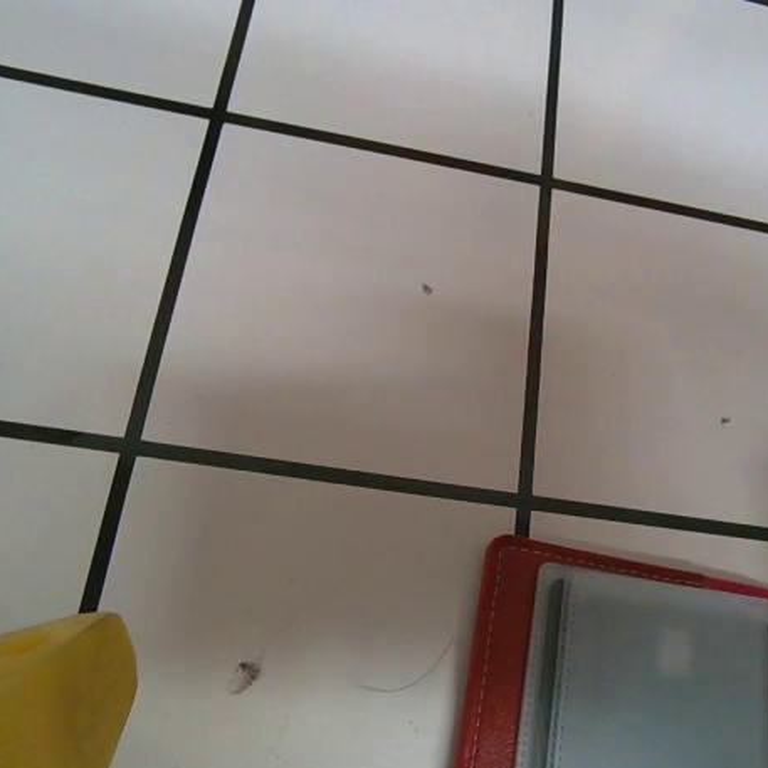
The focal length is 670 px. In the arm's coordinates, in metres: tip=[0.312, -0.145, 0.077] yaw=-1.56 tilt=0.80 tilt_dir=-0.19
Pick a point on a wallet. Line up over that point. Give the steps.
Wallet: pixel (624, 688)
Going straight down, the gripper lands at: (397, 641)
Error right in the picture: about 0.056 m
Error up in the picture: about -0.011 m
Picture right, in the arm's axes = (cos(yaw), sin(yaw)) = (cos(-1.56), sin(-1.56)) = (0.011, -1.000)
Picture up, in the arm's axes = (-sin(yaw), cos(yaw)) = (1.000, 0.011)
Move = error right * picture right + error up * picture up = 0.056 * (0.011, -1.000) + (-0.011) * (1.000, 0.011) = (-0.010, -0.056) m
Target = tip + move = (0.312, -0.145) + (-0.010, -0.056) = (0.302, -0.201) m
Distance to move = sqrt((-0.010)^2 + (-0.056)^2) = 0.057 m
Lined up before the move (within 0.02 m)? 0.057 >= 0.02, so no
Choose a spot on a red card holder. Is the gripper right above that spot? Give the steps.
Red card holder: pixel (484, 755)
Going straight down, the gripper lands at: (397, 641)
Error right in the picture: about 0.021 m
Error up in the picture: about -0.025 m
Picture right, in the arm's axes = (cos(yaw), sin(yaw)) = (cos(-1.56), sin(-1.56)) = (0.011, -1.000)
Picture up, in the arm's axes = (-sin(yaw), cos(yaw)) = (1.000, 0.011)
Move = error right * picture right + error up * picture up = 0.021 * (0.011, -1.000) + (-0.025) * (1.000, 0.011) = (-0.025, -0.021) m
Target = tip + move = (0.312, -0.145) + (-0.025, -0.021) = (0.287, -0.166) m
Distance to move = sqrt((-0.025)^2 + (-0.021)^2) = 0.033 m
Lined up (within 0.02 m)? 0.033 >= 0.02, so no
